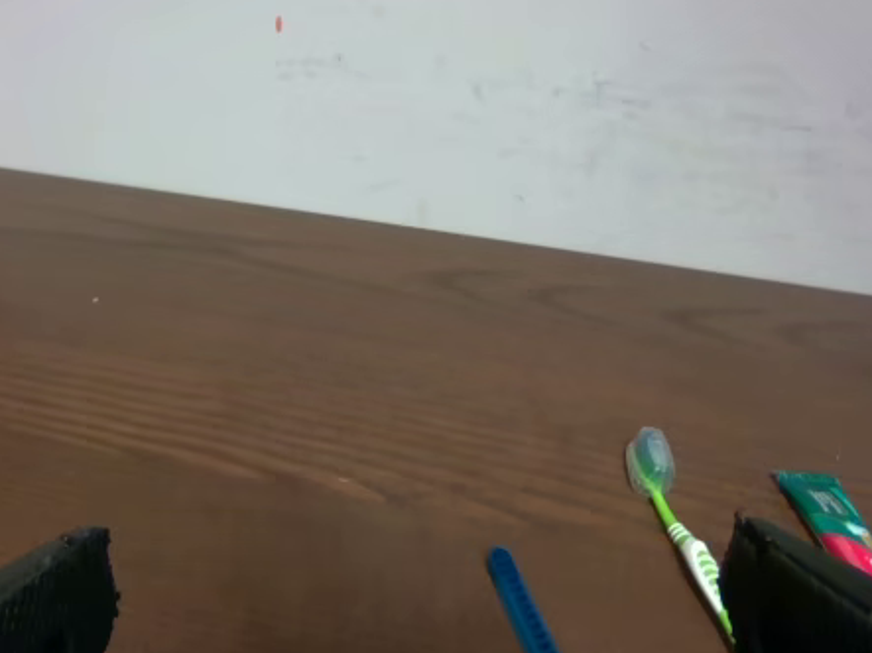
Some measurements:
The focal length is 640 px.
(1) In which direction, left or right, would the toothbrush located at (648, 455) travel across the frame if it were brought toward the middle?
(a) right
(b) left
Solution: b
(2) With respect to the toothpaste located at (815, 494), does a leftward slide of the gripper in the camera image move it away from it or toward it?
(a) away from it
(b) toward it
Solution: a
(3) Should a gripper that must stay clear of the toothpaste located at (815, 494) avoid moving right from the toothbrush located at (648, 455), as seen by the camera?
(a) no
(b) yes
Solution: b
